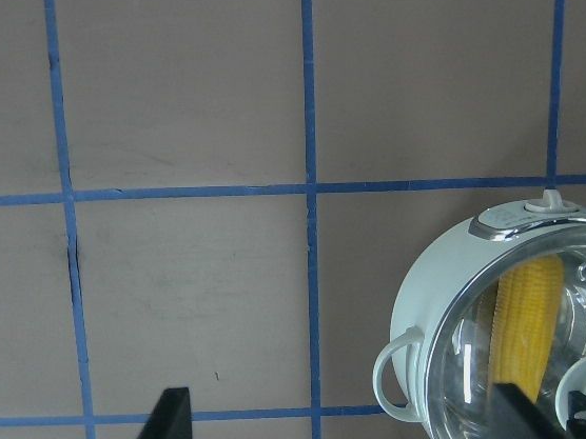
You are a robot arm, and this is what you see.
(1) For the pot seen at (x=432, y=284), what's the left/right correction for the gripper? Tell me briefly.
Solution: Something like 100 mm to the right.
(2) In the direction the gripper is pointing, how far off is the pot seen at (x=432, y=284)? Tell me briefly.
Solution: About 245 mm.
